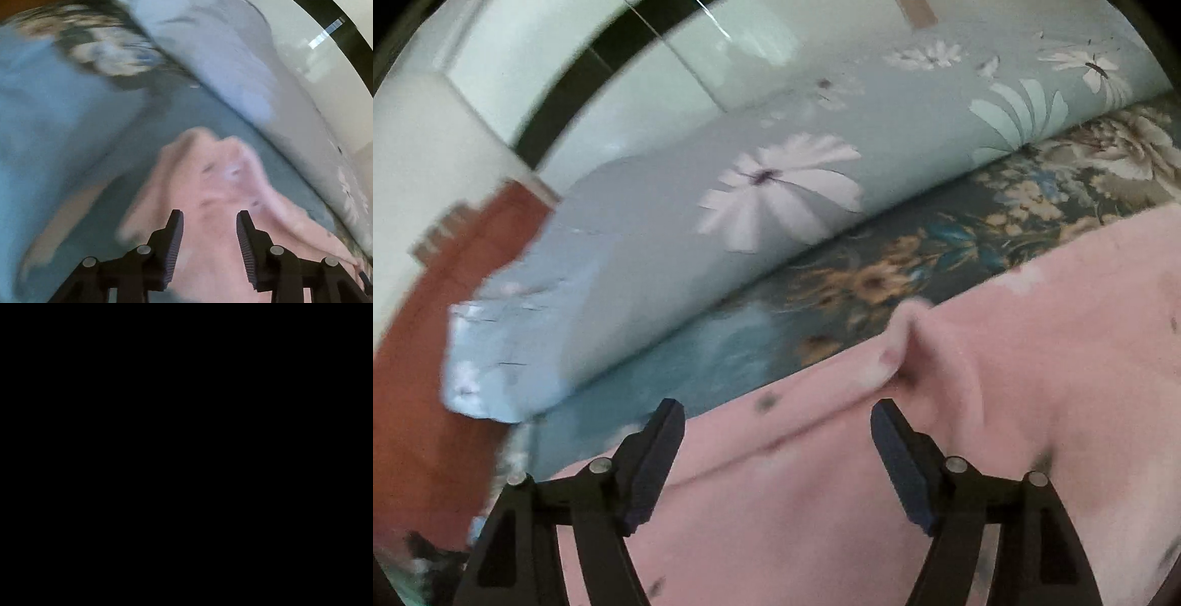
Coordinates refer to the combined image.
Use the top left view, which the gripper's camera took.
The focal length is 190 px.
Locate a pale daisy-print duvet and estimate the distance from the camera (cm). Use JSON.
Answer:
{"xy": [204, 37], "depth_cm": 41.4}

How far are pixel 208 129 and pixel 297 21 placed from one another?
1.513m

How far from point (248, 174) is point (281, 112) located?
0.277 m

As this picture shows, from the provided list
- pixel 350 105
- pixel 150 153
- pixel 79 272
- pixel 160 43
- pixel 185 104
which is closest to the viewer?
pixel 79 272

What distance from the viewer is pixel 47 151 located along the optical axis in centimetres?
16.0

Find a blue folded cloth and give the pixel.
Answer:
(23, 122)

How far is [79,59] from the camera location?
0.860ft

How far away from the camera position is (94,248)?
142mm

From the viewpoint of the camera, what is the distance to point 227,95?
40.0 centimetres

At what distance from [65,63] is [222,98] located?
33.3 centimetres

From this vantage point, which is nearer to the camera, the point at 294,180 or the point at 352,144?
the point at 294,180

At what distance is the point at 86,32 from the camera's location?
0.998 feet

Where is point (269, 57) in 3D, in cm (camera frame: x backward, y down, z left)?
(-61.0, -37.9, -31.2)

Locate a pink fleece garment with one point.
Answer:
(219, 200)

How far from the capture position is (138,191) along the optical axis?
0.662 ft

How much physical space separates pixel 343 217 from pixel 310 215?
23.6 centimetres

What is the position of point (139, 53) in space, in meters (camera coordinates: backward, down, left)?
(-0.355, -0.213, 0.107)

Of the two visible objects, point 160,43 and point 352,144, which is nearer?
point 160,43

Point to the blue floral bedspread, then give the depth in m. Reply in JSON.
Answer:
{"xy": [180, 110], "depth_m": 0.321}

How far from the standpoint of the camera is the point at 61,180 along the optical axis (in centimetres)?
15.7

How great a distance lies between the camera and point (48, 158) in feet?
0.516
